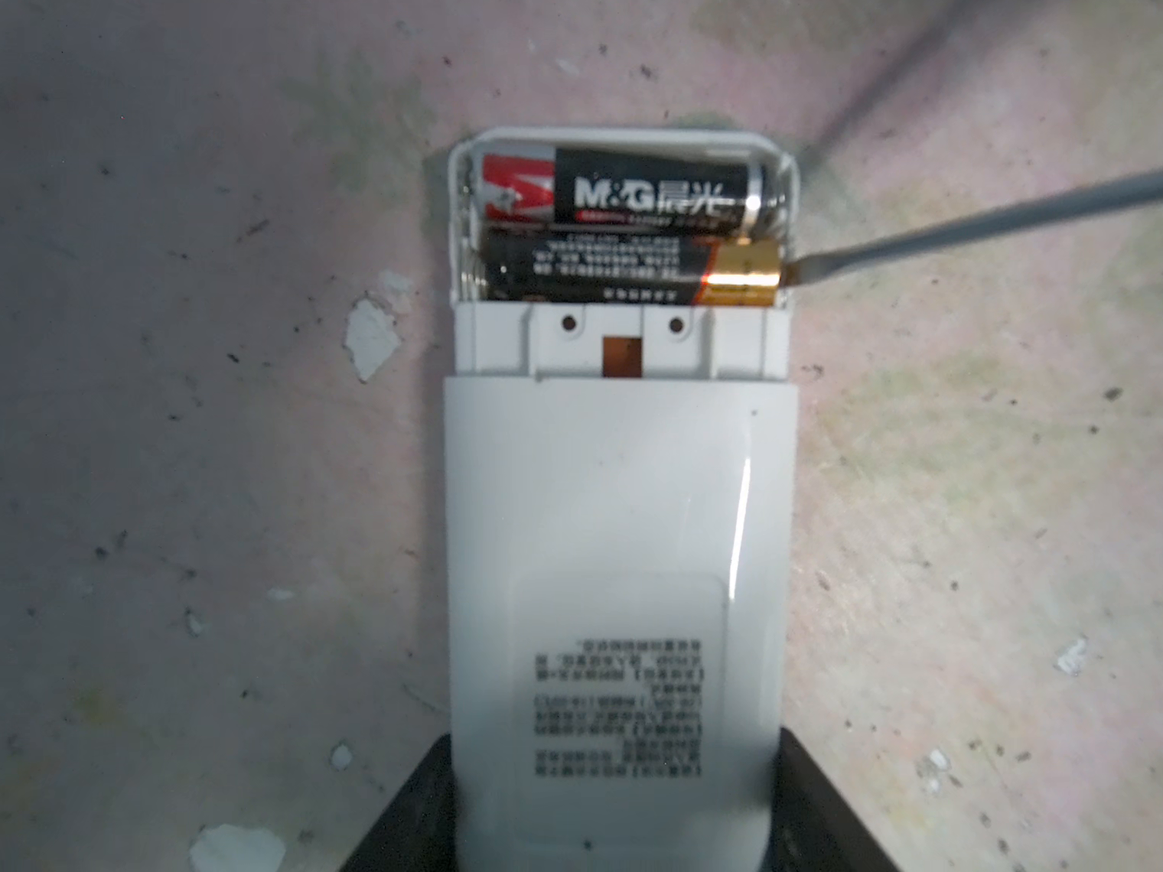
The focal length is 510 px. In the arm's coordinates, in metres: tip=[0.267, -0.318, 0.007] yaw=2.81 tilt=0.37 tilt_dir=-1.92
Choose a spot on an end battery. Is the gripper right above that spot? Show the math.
End battery: at (576, 268)
Where the gripper would land: (605, 743)
Gap right in the picture ≈ -0.005 m
Gap up in the picture ≈ 0.078 m
Picture right, in the arm's axes = (cos(yaw), sin(yaw)) = (cos(2.81), sin(2.81)) = (-0.946, 0.326)
Picture up, in the arm's axes = (-sin(yaw), cos(yaw)) = (-0.326, -0.946)
Move = gap right × picture right + gap up × picture up = -0.005 × (-0.946, 0.326) + 0.078 × (-0.326, -0.946) = (-0.021, -0.075) m
Target = tip + move = (0.267, -0.318) + (-0.021, -0.075) = (0.246, -0.393) m
Distance to move = √((-0.021)² + (-0.075)²) = 0.078 m
Lined up (within 0.02 m)? 0.078 ≥ 0.02, so no
